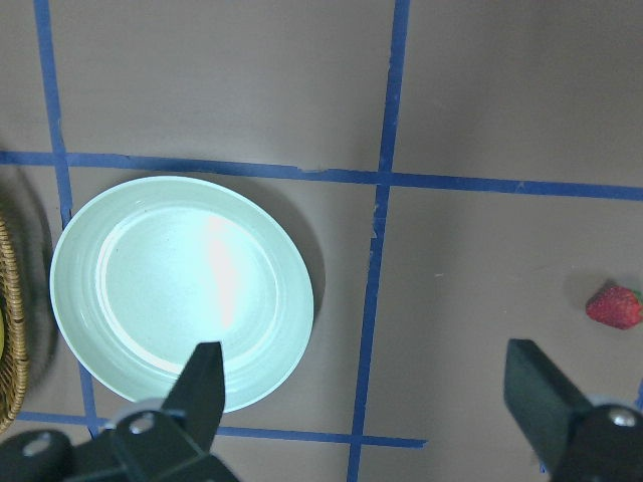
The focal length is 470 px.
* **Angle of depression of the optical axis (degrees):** 71
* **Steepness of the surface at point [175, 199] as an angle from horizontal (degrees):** 29
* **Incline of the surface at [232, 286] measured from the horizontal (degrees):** 1
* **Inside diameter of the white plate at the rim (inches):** 7
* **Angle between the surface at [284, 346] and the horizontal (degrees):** 33
